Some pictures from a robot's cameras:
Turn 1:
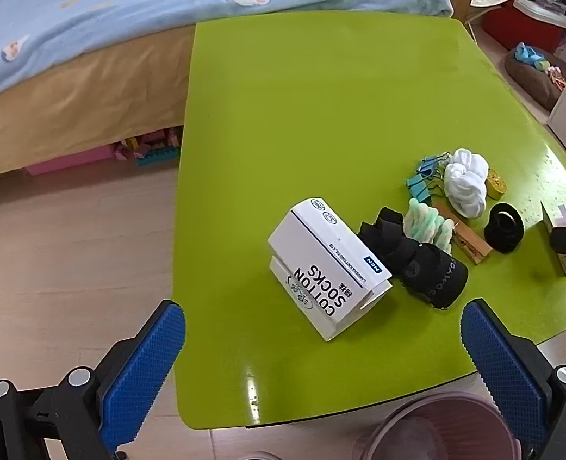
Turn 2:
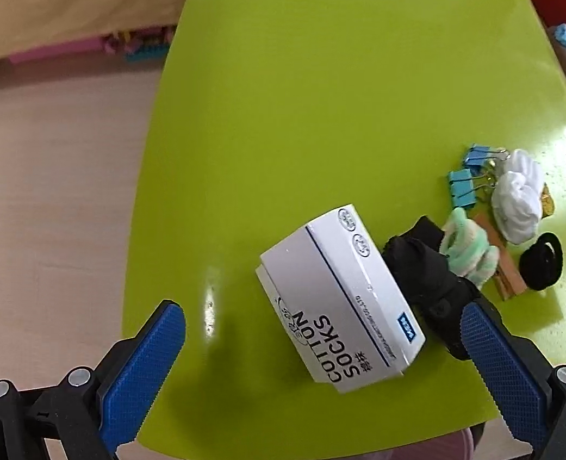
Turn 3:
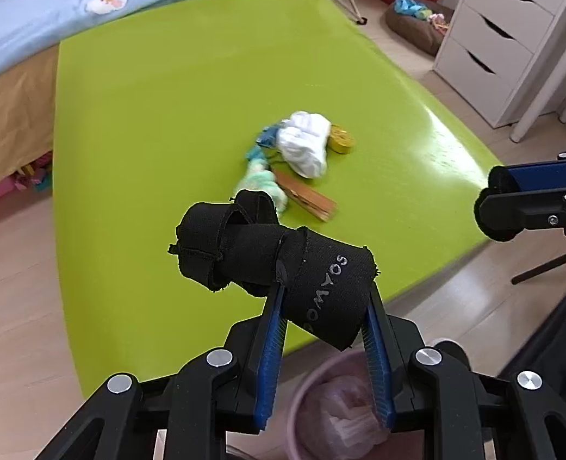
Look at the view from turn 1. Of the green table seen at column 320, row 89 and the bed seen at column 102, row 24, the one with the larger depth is the bed.
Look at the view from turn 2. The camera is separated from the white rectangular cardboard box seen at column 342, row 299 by 11.6 cm.
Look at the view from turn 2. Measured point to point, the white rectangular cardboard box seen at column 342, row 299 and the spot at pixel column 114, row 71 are 79.7 cm apart.
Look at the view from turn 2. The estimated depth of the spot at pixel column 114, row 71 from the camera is 66.1 cm.
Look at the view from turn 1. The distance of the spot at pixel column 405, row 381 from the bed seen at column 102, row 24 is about 70.6 cm.
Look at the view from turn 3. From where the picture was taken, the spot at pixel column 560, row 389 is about 22.1 cm away.
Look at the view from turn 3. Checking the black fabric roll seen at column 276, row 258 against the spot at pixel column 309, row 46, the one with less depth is the black fabric roll seen at column 276, row 258.
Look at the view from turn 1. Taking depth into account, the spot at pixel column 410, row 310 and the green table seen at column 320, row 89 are 26.3 cm apart.
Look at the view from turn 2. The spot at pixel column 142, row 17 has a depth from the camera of 49.9 cm.
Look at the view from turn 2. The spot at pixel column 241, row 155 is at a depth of 19.3 cm.
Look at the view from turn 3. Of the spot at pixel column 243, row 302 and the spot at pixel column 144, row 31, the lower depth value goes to the spot at pixel column 243, row 302.
